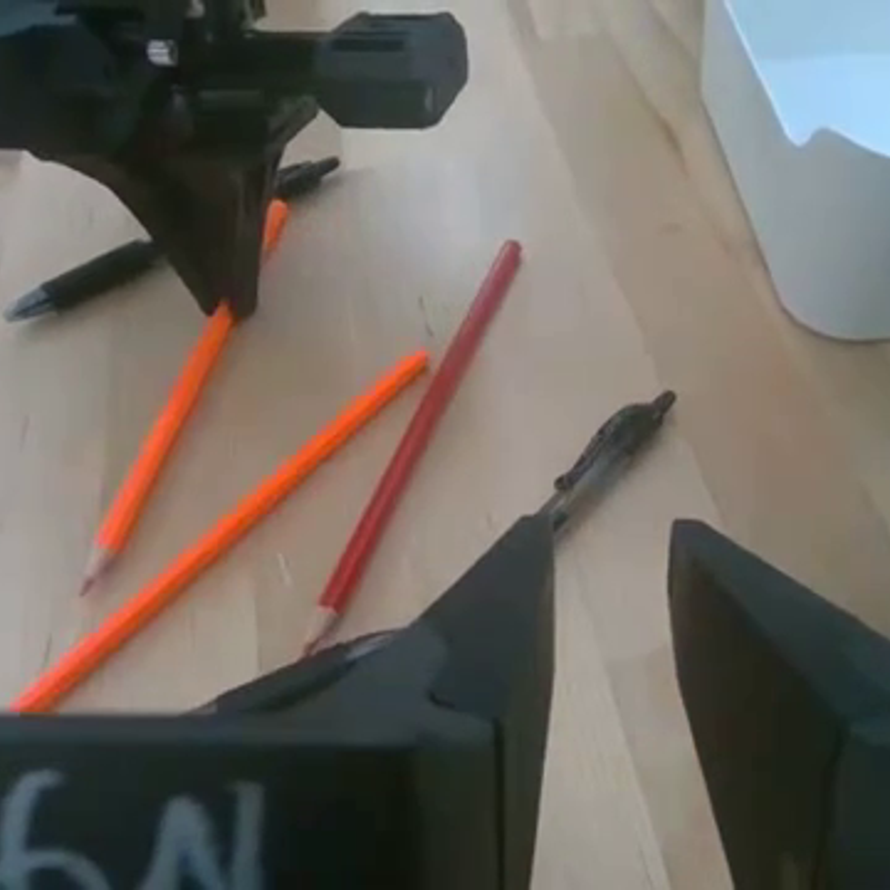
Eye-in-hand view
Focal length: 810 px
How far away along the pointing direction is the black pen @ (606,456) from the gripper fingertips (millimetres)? 137 mm more.
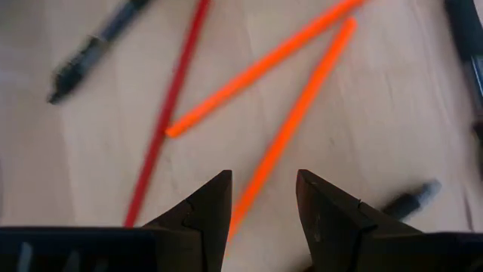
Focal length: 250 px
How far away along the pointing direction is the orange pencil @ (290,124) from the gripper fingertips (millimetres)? 45 mm more.
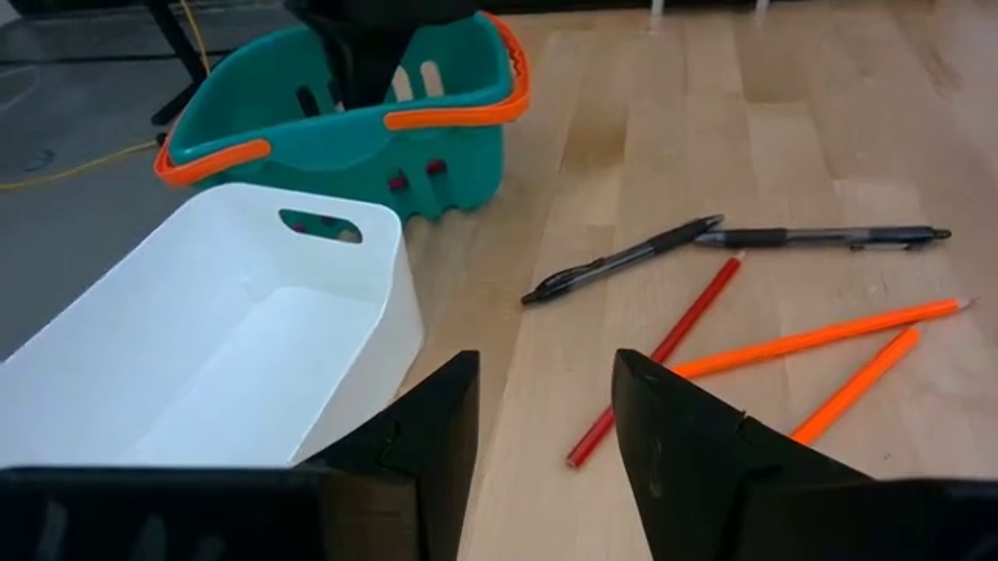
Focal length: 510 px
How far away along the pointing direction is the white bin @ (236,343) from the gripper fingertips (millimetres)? 180 mm more.
